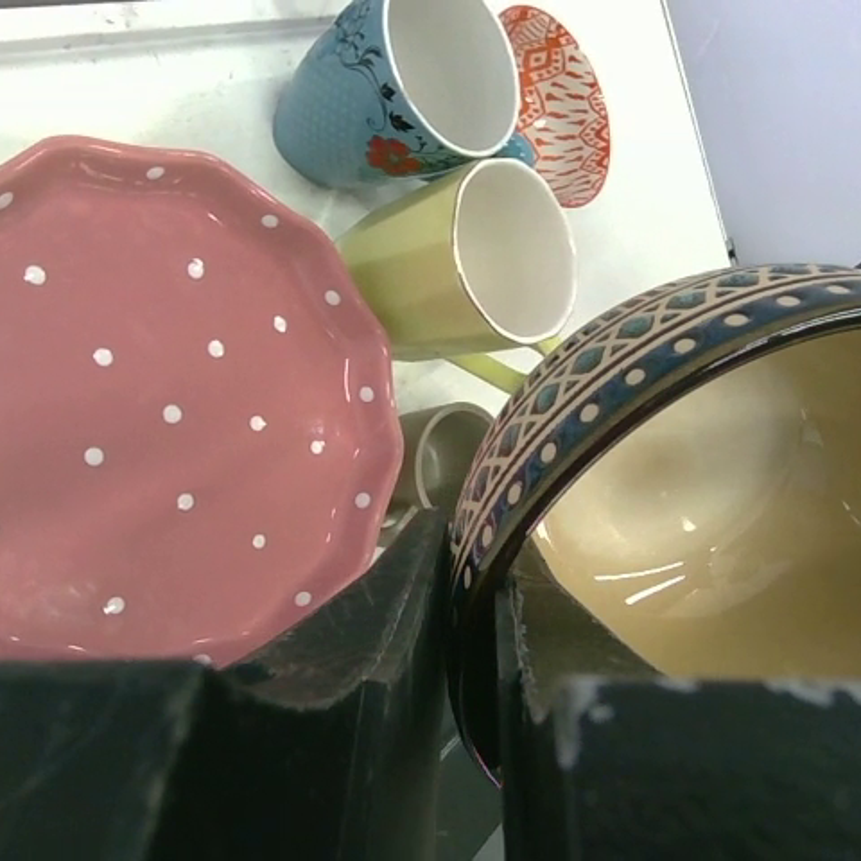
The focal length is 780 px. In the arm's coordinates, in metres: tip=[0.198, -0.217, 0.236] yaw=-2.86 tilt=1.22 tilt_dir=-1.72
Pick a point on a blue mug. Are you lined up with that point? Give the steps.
Blue mug: at (402, 94)
Where the gripper would land if lowered vertically: (100, 531)
Offset right in the image: about 0.078 m
Offset up in the image: about 0.173 m
Image right, in the arm's axes = (cos(yaw), sin(yaw)) = (cos(-2.86), sin(-2.86)) = (-0.961, -0.278)
Image up, in the arm's axes = (-sin(yaw), cos(yaw)) = (0.278, -0.961)
Move = offset right * image right + offset up * image up = 0.078 * (-0.961, -0.278) + 0.173 * (0.278, -0.961) = (-0.027, -0.188) m
Target = tip + move = (0.198, -0.217) + (-0.027, -0.188) = (0.171, -0.405) m
Distance to move = sqrt((-0.027)^2 + (-0.188)^2) = 0.190 m
Lined up (within 0.02 m)? 0.190 >= 0.02, so no
